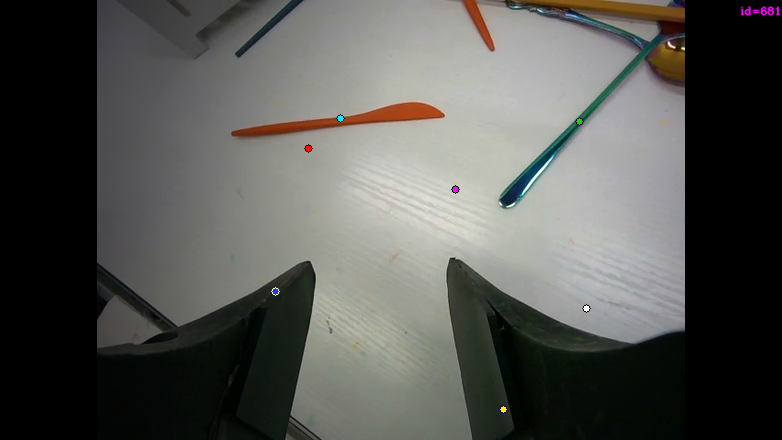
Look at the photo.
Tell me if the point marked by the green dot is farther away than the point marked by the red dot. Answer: no
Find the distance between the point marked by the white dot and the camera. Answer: Estimated at 21.6 cm.
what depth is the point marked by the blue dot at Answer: It's roughly 10.7 cm from the lens.
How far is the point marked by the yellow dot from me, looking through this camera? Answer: Roughly 7.6 cm.
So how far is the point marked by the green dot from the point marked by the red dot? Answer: It comes to 20.4 cm.
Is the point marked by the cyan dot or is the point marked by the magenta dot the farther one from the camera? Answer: The point marked by the cyan dot is further.
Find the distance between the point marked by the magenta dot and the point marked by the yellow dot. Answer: It comes to 19.2 cm.
